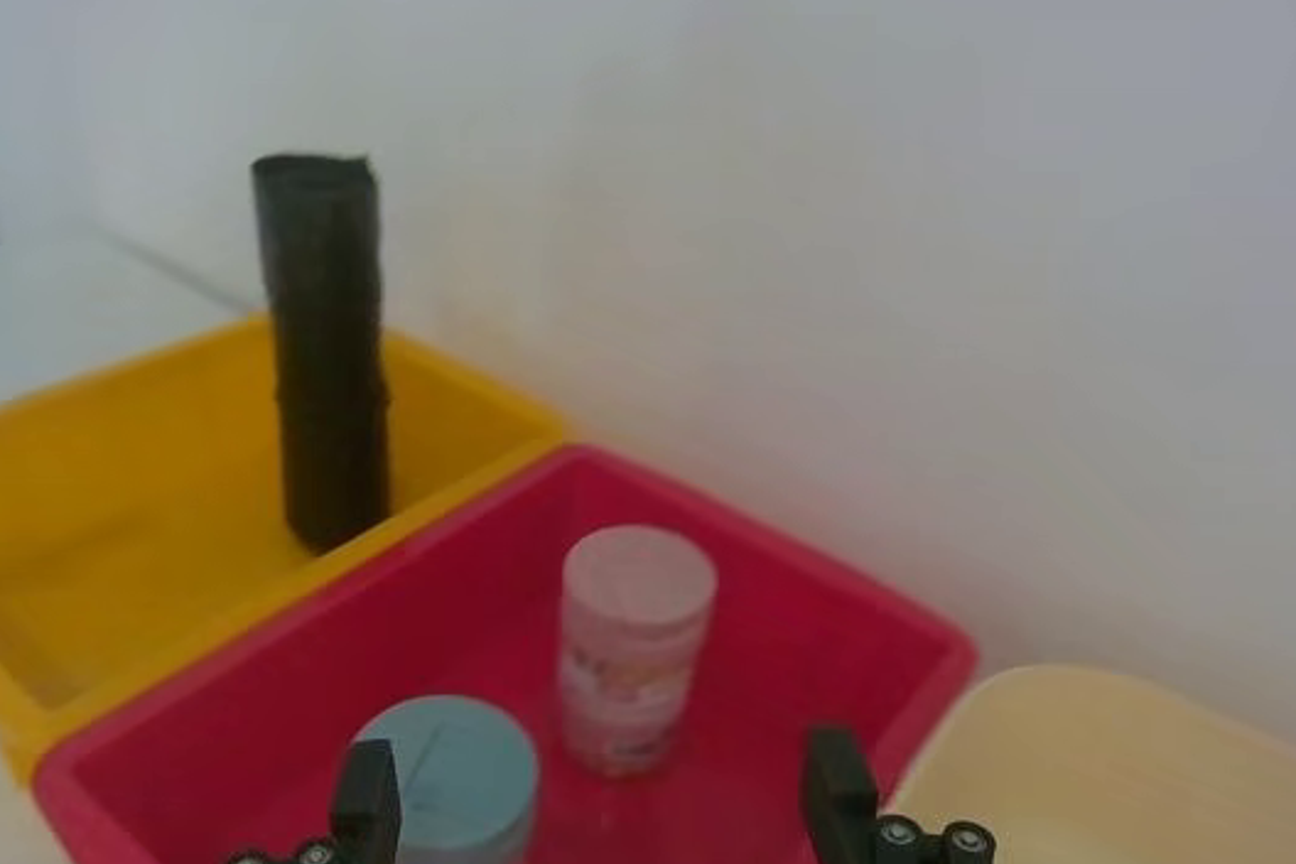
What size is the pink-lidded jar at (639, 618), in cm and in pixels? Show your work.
Physical size ≈ 8.6 cm
Opposite edges: (634, 772), (642, 527)
Apparent size = √((642 − 634)² + (772 − 527)²) = 245 px
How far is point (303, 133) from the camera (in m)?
0.50
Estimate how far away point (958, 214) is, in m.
0.32
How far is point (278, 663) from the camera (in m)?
0.30
